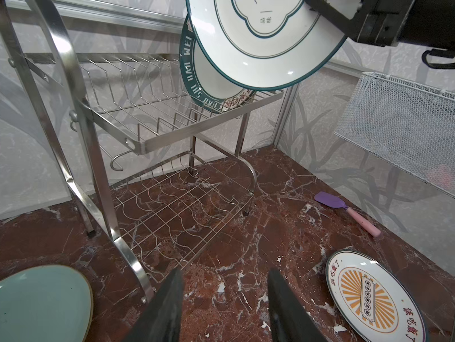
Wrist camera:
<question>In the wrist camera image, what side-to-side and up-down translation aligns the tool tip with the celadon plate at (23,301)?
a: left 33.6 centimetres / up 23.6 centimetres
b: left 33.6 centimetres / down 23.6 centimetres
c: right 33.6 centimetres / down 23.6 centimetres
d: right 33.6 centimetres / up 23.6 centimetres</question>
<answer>b</answer>
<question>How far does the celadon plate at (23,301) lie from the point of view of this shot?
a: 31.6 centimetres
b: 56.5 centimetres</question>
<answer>a</answer>
